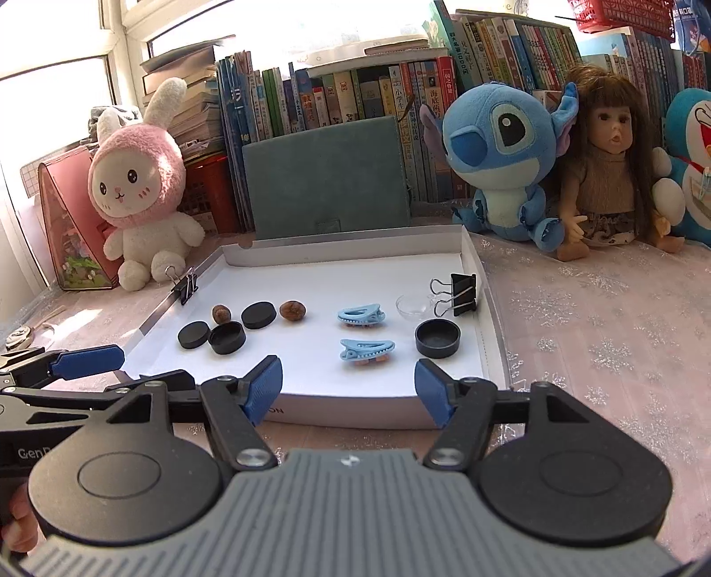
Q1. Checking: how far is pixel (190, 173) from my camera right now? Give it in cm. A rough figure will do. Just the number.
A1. 47

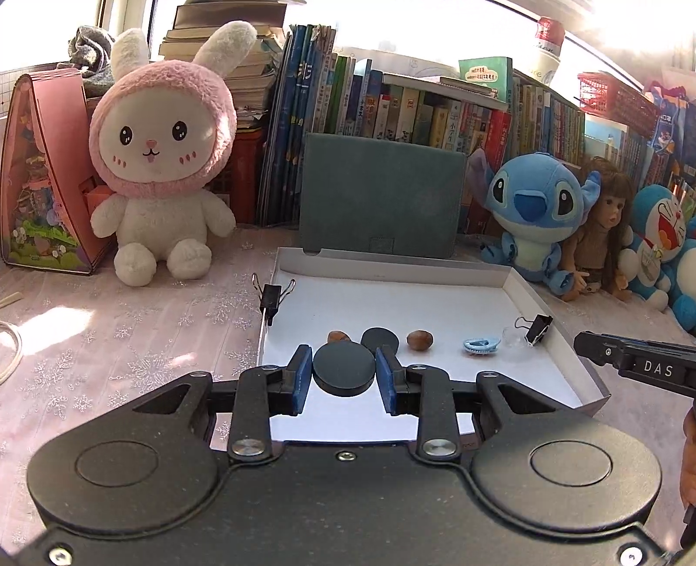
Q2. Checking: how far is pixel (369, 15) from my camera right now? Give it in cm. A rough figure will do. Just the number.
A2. 53

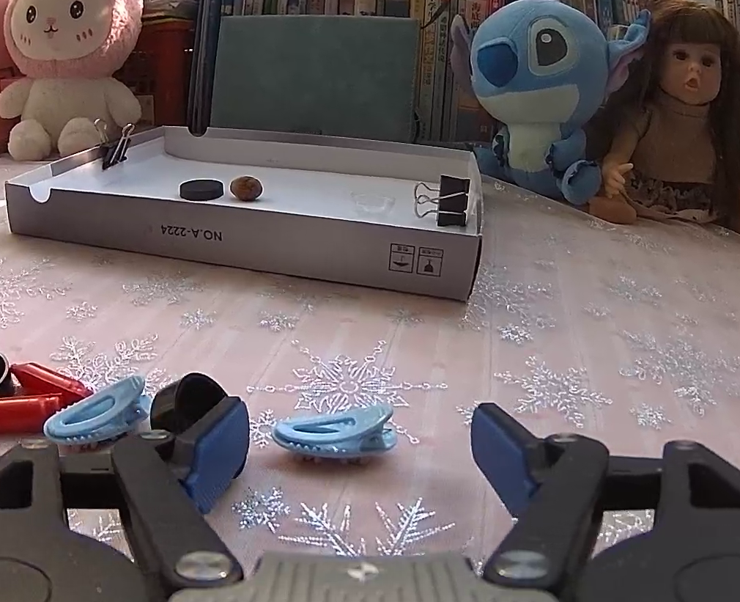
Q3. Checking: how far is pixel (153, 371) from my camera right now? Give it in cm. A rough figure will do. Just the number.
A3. 20

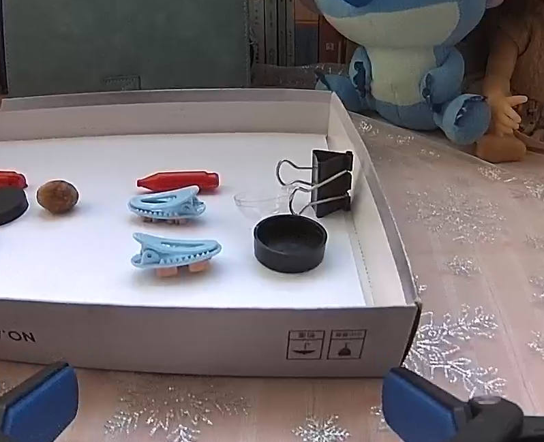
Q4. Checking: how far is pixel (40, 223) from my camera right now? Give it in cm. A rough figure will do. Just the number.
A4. 25

